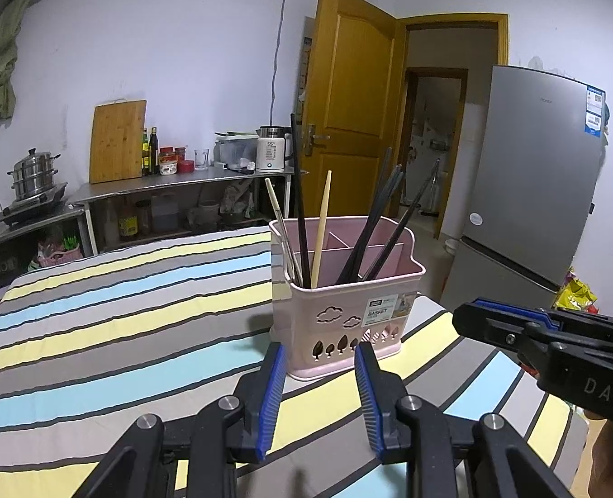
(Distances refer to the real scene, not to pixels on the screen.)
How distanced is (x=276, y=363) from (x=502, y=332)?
0.106 metres

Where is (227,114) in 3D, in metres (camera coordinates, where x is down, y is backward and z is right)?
(-0.834, -1.518, -0.489)

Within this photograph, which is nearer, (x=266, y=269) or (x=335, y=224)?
(x=335, y=224)

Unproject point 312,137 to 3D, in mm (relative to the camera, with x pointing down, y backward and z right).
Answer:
(-641, -1501, 30)

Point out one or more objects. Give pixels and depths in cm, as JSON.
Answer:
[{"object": "pink utensil basket", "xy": [344, 305], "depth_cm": 24.5}, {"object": "grey fridge", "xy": [534, 174], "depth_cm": 72.3}, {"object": "yellow door", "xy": [349, 111], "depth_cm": 157.3}, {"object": "striped table", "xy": [113, 337], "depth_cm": 28.0}]

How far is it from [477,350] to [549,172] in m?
0.830

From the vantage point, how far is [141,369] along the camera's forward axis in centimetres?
24.7

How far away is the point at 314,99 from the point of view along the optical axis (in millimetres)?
1414

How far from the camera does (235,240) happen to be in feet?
1.929

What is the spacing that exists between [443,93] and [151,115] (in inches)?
123.95

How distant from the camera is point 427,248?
259.2 cm

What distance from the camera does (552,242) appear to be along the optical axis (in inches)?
27.57

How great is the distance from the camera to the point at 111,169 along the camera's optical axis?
1189mm

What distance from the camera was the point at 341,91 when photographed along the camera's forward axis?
4.865 ft

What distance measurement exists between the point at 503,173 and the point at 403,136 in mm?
2623

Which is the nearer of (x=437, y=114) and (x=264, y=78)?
(x=264, y=78)

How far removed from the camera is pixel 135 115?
3.831ft

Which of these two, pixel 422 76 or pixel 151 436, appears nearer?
pixel 151 436
